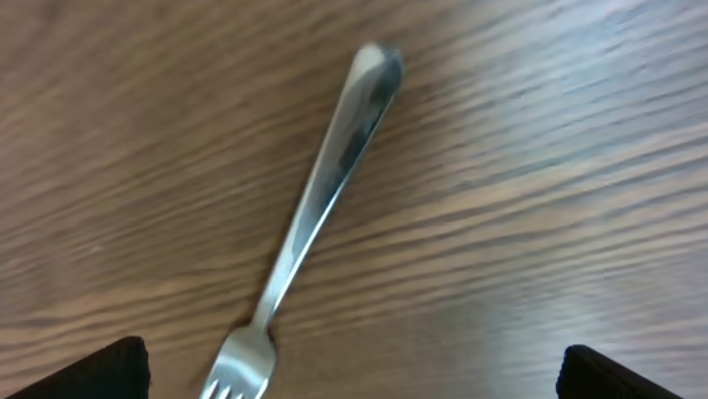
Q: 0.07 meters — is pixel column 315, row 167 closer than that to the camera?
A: no
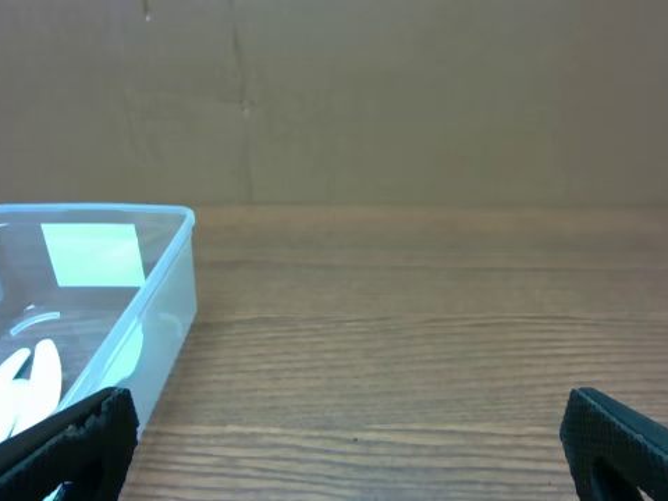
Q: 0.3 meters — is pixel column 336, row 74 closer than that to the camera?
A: no
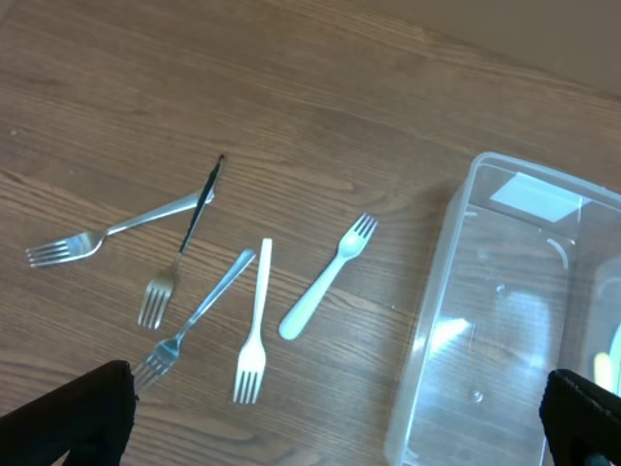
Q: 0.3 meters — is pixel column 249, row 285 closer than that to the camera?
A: no
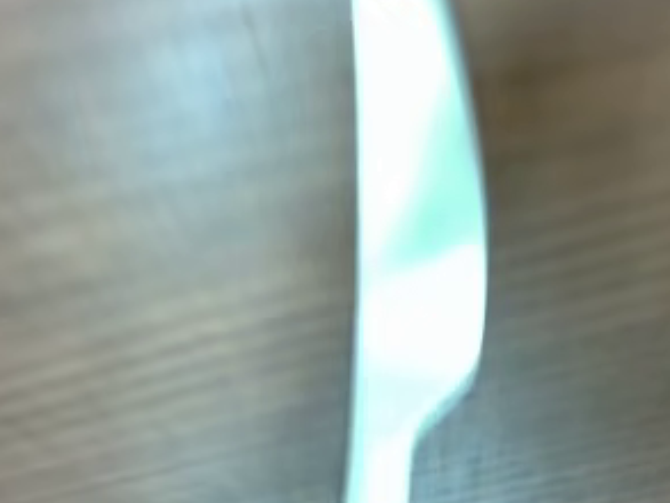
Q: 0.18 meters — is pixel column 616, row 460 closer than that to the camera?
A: yes
